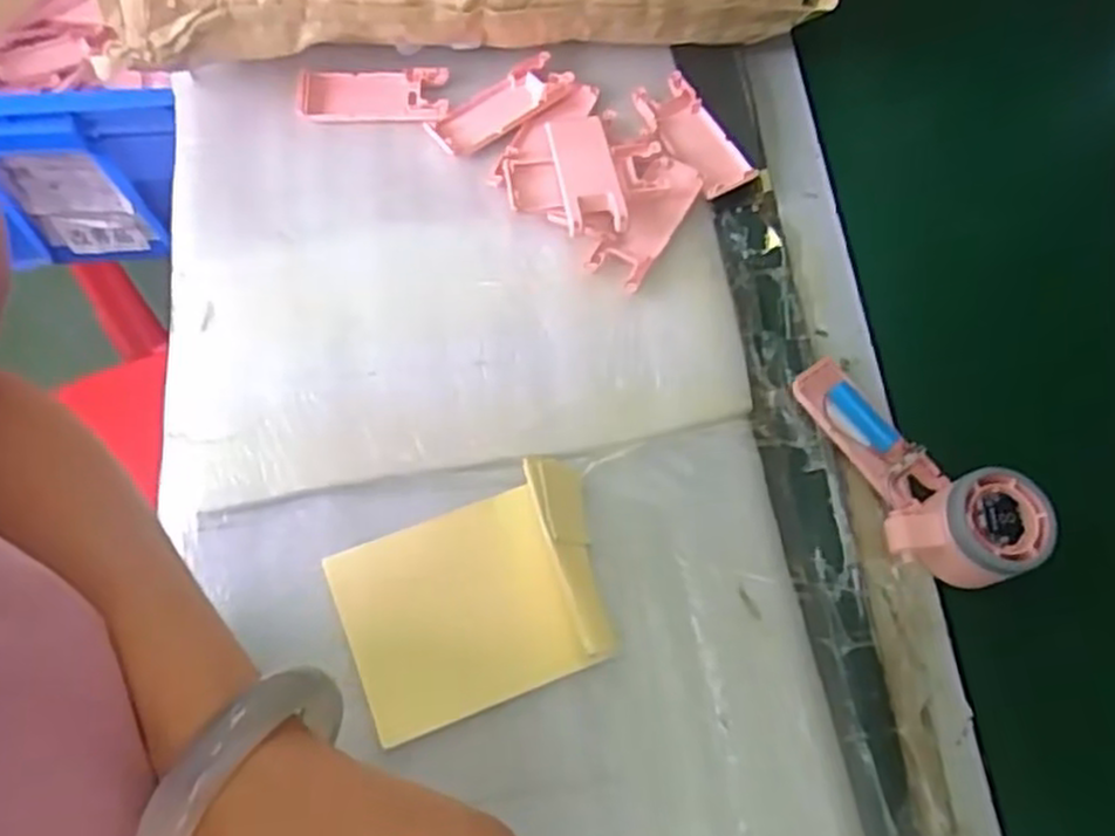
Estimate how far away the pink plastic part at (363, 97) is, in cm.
62.4
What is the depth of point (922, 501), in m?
0.49
